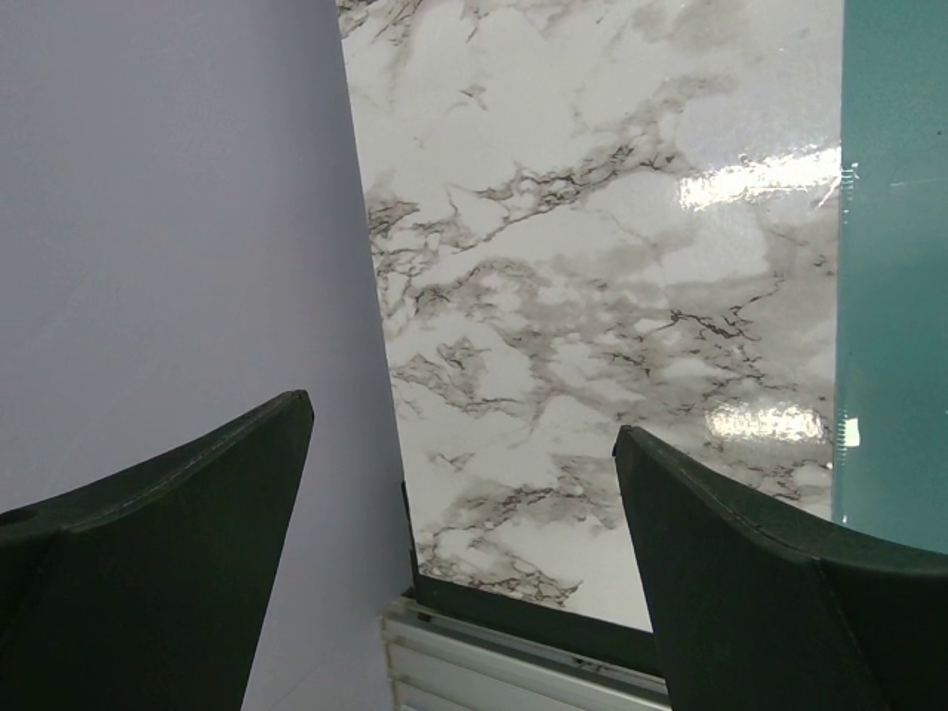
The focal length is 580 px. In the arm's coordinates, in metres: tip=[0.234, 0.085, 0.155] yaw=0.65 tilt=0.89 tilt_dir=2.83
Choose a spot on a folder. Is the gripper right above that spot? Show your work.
Folder: at (896, 267)
Where the gripper would land: (644, 356)
Error right in the picture ≈ 0.091 m
Error up in the picture ≈ 0.040 m
Picture right, in the arm's axes = (cos(yaw), sin(yaw)) = (cos(0.65), sin(0.65)) = (0.796, 0.605)
Picture up, in the arm's axes = (-sin(yaw), cos(yaw)) = (-0.605, 0.796)
Move = error right × picture right + error up × picture up = 0.091 × (0.796, 0.605) + 0.040 × (-0.605, 0.796) = (0.048, 0.087) m
Goal = tip + move = (0.234, 0.085) + (0.048, 0.087) = (0.282, 0.172) m
Distance to move = √(0.048² + 0.087²) = 0.099 m
Lined up (within 0.02 m)? 0.099 ≥ 0.02, so no
